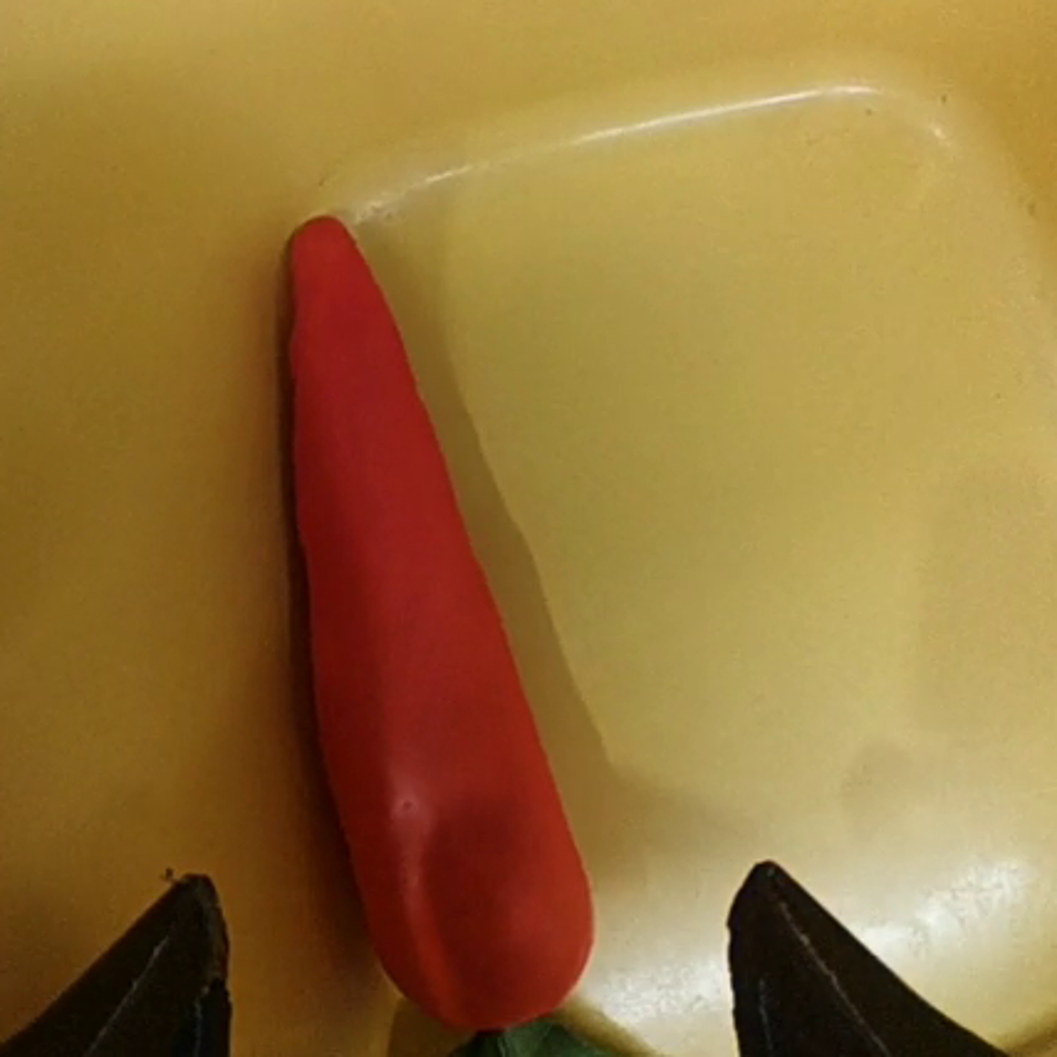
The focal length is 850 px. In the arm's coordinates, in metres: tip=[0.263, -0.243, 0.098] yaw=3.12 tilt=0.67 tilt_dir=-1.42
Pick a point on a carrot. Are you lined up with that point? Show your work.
Carrot: at (469, 870)
Where the gripper would land if it went straight down: (520, 836)
Error right in the picture ≈ -0.008 m
Error up in the picture ≈ -0.006 m
Picture right, in the arm's axes = (cos(yaw), sin(yaw)) = (cos(3.12), sin(3.12)) = (-1.000, 0.022)
Picture up, in the arm's axes = (-sin(yaw), cos(yaw)) = (-0.022, -1.000)
Move = error right × picture right + error up × picture up = -0.008 × (-1.000, 0.022) + (-0.006) × (-0.022, -1.000) = (0.008, 0.006) m
Goal = tip + move = (0.263, -0.243) + (0.008, 0.006) = (0.271, -0.237) m
Length of the move = √(0.008² + 0.006²) = 0.010 m
Lined up (within 0.02 m)? 0.010 < 0.02, so yes
